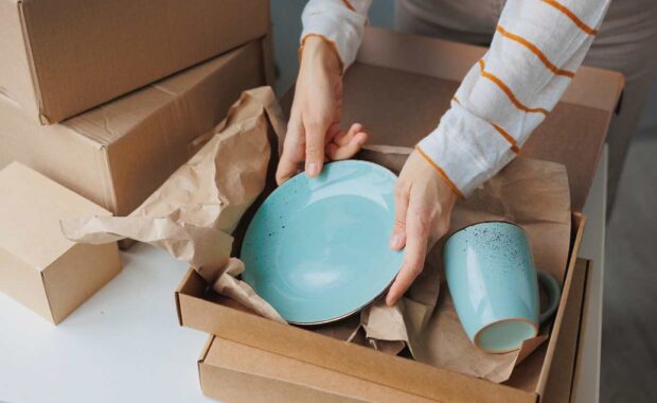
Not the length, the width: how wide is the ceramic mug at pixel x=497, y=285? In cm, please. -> 10.9
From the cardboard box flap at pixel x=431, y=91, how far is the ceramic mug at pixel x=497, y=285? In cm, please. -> 40.1
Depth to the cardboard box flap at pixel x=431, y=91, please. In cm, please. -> 130.2
